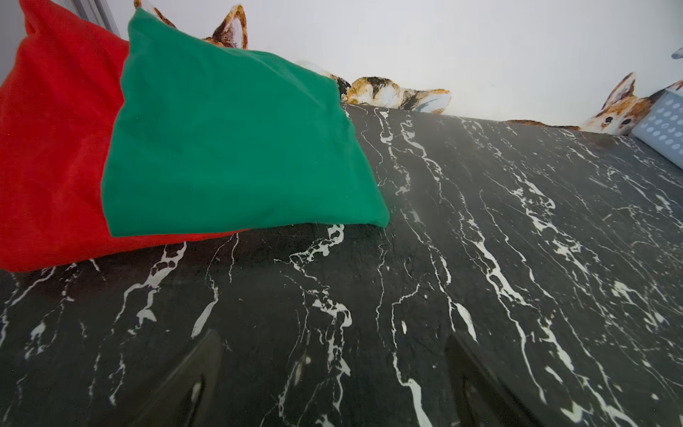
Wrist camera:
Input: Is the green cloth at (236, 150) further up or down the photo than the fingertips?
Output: up
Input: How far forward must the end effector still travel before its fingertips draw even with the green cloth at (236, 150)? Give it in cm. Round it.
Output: 13 cm
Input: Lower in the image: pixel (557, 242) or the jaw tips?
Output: the jaw tips
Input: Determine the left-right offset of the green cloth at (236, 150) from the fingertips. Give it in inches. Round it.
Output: 3 in left
